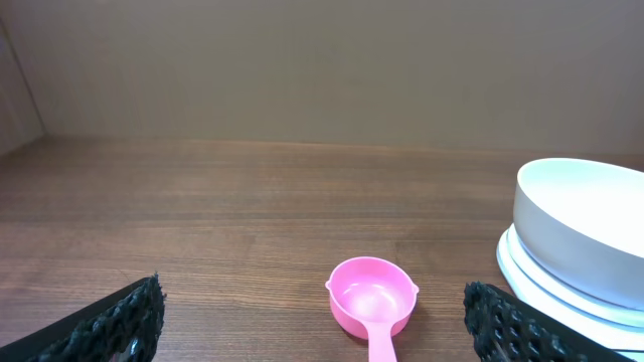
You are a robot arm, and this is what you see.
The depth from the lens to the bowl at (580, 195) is 13.8 inches.
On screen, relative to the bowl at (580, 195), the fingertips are lower.
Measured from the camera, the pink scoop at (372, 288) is 12.2 inches away.
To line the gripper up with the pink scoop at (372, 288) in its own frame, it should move 1.9 inches to the right and 6.1 inches down.
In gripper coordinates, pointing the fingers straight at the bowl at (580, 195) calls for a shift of 11.0 inches to the right and 3.8 inches down.
